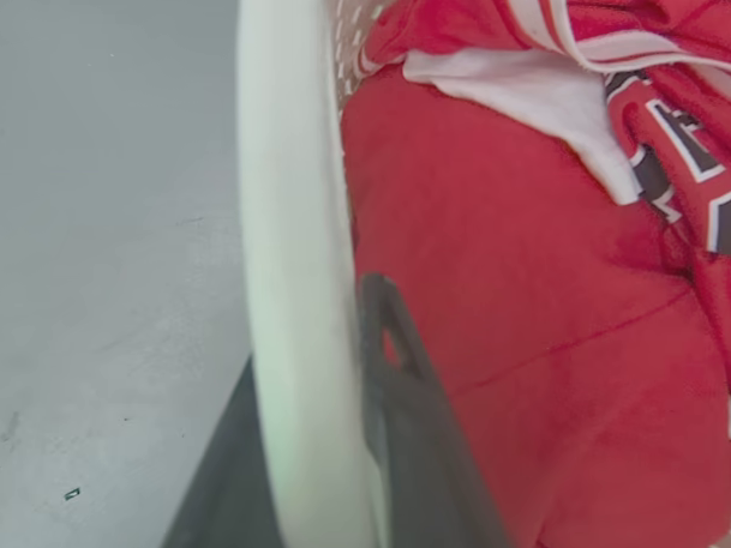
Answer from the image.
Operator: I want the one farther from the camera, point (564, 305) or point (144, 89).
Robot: Point (144, 89), by depth.
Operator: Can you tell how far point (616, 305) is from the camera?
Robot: 20.5 centimetres from the camera.
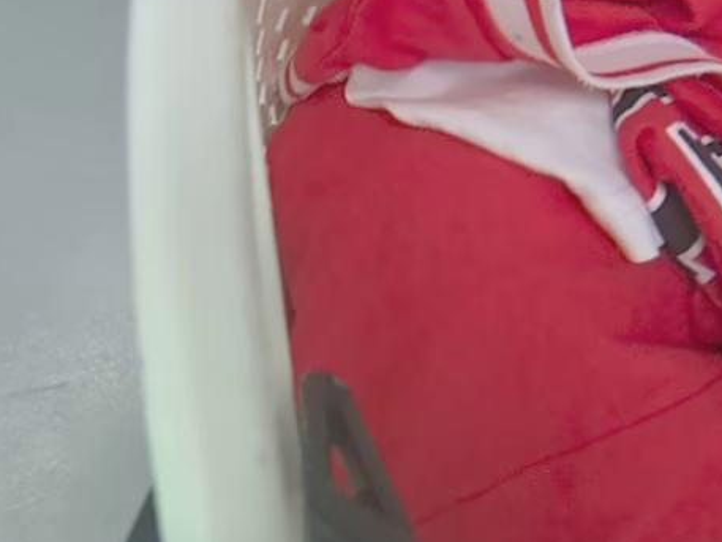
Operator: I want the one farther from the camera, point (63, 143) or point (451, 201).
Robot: Point (63, 143), by depth.
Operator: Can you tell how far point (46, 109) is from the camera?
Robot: 25.6 centimetres from the camera.
